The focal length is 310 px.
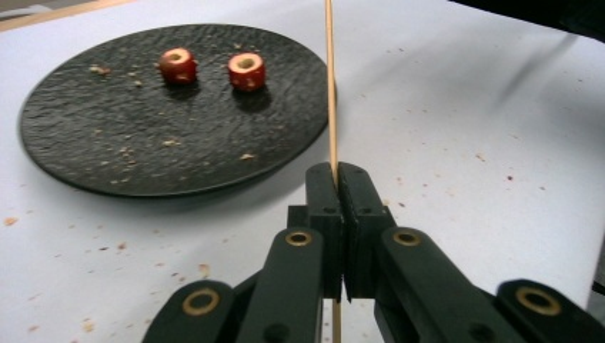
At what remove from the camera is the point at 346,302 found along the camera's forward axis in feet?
0.467

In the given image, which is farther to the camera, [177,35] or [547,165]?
[177,35]

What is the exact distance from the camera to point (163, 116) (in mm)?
217

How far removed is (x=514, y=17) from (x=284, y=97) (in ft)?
1.290

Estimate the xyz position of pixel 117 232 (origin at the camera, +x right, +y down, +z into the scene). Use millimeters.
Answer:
(-99, 32, 164)

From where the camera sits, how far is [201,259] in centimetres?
15.7

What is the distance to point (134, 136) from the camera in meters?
0.199

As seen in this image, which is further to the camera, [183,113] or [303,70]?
[303,70]

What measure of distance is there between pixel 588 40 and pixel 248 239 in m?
0.450

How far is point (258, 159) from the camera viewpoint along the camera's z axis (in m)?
0.180

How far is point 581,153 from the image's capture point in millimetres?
224

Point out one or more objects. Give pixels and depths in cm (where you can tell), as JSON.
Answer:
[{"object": "plate", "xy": [107, 142], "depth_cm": 19.1}, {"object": "thin wooden skewer", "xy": [331, 85]}]

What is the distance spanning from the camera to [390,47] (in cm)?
32.7

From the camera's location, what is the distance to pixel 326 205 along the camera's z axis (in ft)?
0.272

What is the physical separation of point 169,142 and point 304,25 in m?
0.235

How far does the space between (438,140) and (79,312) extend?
23.5 cm

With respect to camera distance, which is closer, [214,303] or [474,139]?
[214,303]

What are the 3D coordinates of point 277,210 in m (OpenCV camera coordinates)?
(-0.015, 0.022, 0.179)
